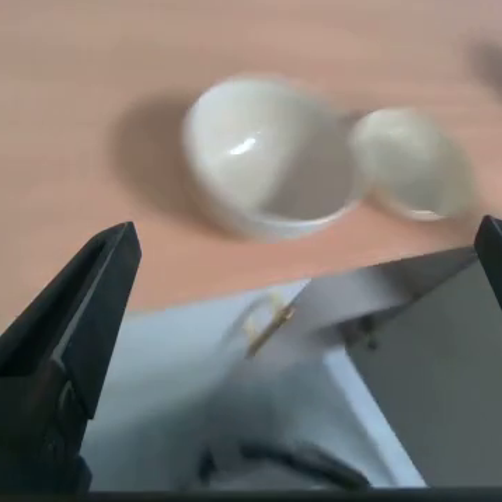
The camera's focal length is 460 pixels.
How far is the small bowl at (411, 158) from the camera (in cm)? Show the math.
Real span: about 13.3 cm
Edge pixels: (388, 108), (440, 218)
Apparent span = sqrt((440 - 388)^2 + (218 - 108)^2) = 122 px
Depth = focal length * real span / apparent span = 460 * 13.3 / 122 = 50.1 cm
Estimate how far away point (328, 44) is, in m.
0.53
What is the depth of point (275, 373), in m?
1.16
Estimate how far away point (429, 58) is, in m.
0.60
